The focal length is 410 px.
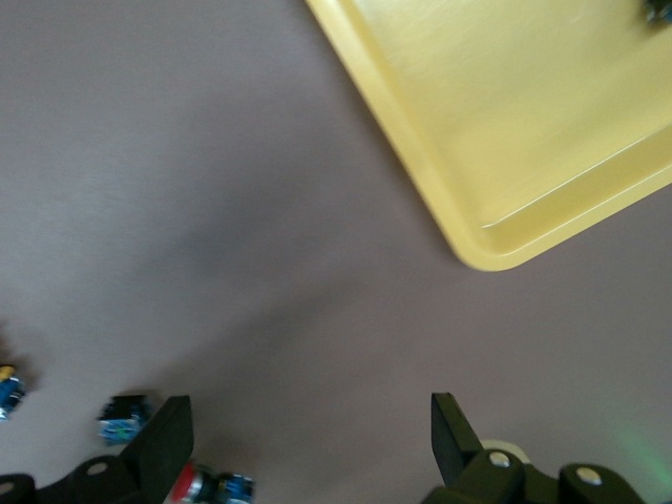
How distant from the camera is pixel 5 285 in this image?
0.320 m

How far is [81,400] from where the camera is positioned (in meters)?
0.377

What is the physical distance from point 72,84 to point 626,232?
0.416 meters

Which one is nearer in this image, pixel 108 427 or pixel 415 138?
pixel 415 138

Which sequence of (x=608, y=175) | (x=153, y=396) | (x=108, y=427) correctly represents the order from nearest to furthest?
1. (x=608, y=175)
2. (x=108, y=427)
3. (x=153, y=396)

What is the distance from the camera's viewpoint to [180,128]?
0.897 feet

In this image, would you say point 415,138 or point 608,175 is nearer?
point 415,138

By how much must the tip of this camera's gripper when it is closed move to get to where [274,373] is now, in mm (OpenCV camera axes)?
(-48, 50, 208)

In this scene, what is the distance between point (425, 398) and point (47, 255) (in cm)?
34.9

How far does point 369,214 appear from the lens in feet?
1.006

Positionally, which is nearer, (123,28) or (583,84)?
(123,28)

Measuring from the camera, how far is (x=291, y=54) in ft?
0.839

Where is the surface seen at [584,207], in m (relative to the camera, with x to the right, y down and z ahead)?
(0.174, -0.033, 0.286)

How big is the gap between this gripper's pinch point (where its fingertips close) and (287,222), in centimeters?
16.8

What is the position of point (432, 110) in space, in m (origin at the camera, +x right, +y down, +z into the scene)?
(0.064, -0.097, 0.275)

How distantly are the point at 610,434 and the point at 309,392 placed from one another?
1.068 ft

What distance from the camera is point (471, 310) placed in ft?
1.146

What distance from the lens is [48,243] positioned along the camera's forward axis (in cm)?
30.6

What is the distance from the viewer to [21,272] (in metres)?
0.316

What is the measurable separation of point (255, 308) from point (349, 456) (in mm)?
206

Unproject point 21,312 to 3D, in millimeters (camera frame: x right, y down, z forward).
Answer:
(-261, 48, 331)

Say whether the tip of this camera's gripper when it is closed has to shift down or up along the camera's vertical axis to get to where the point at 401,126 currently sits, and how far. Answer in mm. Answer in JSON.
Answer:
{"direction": "up", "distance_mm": 139}

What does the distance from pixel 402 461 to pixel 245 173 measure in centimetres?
34.3

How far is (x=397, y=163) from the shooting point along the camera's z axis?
11.40 inches

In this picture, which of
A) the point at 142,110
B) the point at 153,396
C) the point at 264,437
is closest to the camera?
the point at 142,110

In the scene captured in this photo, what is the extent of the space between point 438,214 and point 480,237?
0.148 feet

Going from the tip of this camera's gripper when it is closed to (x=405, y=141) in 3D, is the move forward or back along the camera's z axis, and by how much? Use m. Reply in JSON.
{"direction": "forward", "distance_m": 0.093}
